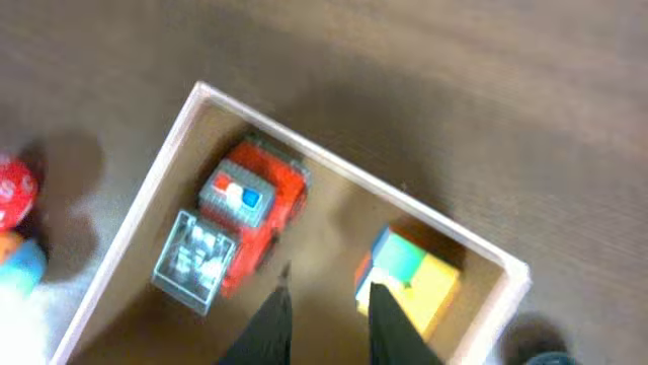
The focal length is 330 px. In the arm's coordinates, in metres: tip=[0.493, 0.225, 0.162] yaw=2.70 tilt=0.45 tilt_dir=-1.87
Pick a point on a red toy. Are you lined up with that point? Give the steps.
Red toy: at (277, 168)
Spot straight below the gripper: (336, 227)
Offset right in the picture ≈ -0.038 m
Offset up in the picture ≈ 0.045 m
Picture right, in the arm's axes = (cos(yaw), sin(yaw)) = (cos(2.70), sin(2.70)) = (-0.904, 0.427)
Picture up, in the arm's axes = (-sin(yaw), cos(yaw)) = (-0.427, -0.904)
Move = offset right × picture right + offset up × picture up = -0.038 × (-0.904, 0.427) + 0.045 × (-0.427, -0.904) = (0.015, -0.057) m
New position = tip + move = (0.493, 0.225) + (0.015, -0.057) = (0.508, 0.168) m
Distance to move = √(0.015² + (-0.057)²) = 0.059 m
Lined up (within 0.02 m)? 0.059 ≥ 0.02, so no
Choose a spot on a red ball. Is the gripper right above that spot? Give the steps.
Red ball: at (18, 187)
Spot straight below the gripper: (336, 227)
Offset right in the picture ≈ -0.250 m
Offset up in the picture ≈ 0.031 m
Picture right, in the arm's axes = (cos(yaw), sin(yaw)) = (cos(2.70), sin(2.70)) = (-0.904, 0.427)
Picture up, in the arm's axes = (-sin(yaw), cos(yaw)) = (-0.427, -0.904)
Move = offset right × picture right + offset up × picture up = -0.250 × (-0.904, 0.427) + 0.031 × (-0.427, -0.904) = (0.213, -0.135) m
New position = tip + move = (0.493, 0.225) + (0.213, -0.135) = (0.706, 0.090) m
Distance to move = √(0.213² + (-0.135)²) = 0.252 m
Lined up (within 0.02 m)? 0.252 ≥ 0.02, so no
